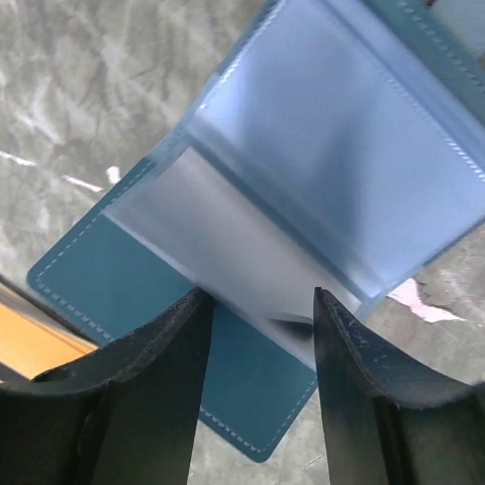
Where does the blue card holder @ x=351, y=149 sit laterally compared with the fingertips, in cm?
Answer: right 2.9 centimetres
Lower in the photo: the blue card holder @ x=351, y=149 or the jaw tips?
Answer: the jaw tips
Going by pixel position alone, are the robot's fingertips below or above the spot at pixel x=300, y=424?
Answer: above
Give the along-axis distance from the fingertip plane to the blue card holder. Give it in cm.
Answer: 3.6 centimetres
